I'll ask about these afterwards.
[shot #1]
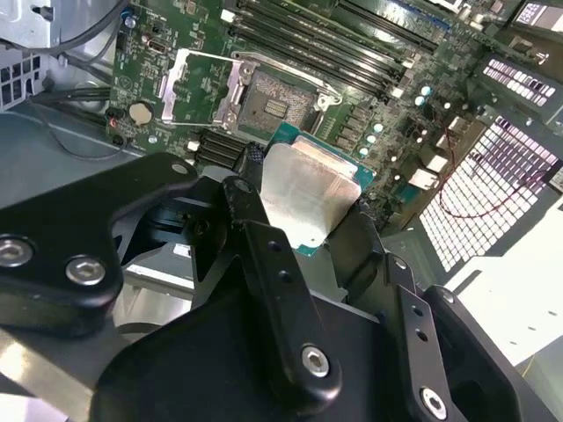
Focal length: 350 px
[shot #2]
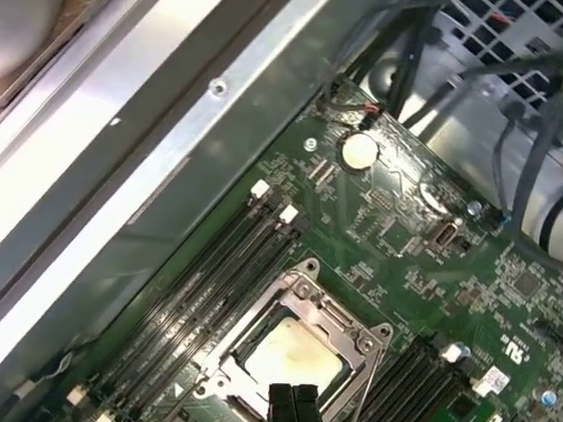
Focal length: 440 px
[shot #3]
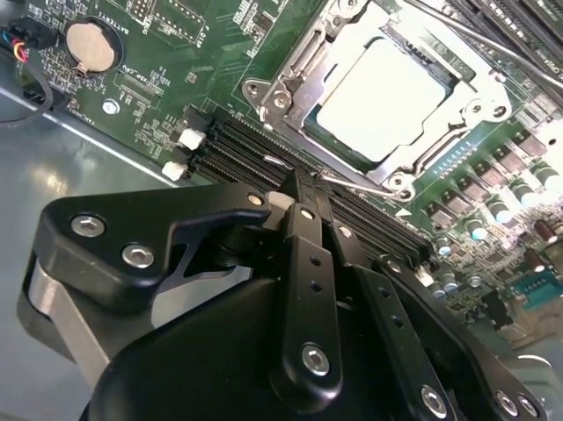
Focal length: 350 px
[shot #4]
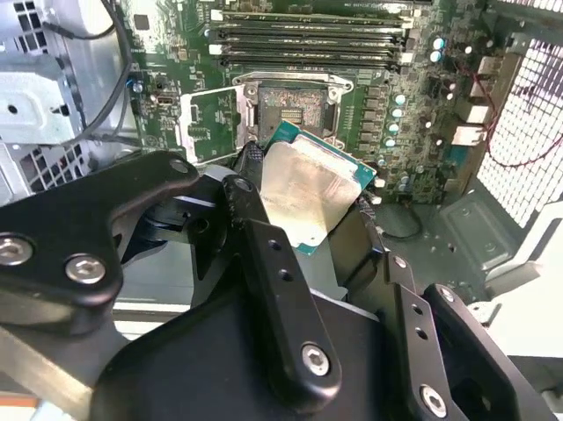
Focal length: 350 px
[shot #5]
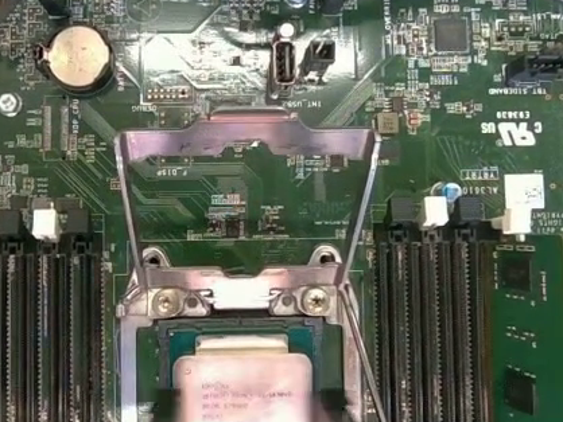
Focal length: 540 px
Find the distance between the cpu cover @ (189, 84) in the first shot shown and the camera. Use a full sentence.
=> The cpu cover @ (189, 84) in the first shot shown sits about 30.5 cm away.
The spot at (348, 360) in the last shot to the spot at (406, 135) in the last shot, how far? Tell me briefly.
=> Roughly 7.5 cm in a straight line.
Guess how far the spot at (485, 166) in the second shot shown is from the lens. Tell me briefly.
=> The depth is 27.3 cm.
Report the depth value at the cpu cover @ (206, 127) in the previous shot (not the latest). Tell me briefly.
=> Depth: 32.1 cm.
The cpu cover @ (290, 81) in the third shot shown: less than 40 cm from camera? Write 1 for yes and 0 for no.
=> 1
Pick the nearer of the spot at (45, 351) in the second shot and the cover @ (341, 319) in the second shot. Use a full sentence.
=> The spot at (45, 351) in the second shot is nearer the lens.
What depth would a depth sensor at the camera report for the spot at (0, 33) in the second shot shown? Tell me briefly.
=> Depth: 24.5 cm.
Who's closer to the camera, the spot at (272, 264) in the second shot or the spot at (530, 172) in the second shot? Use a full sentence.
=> The closer one is the spot at (530, 172) in the second shot.
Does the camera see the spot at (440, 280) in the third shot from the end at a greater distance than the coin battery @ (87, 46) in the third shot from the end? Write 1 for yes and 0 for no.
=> 1
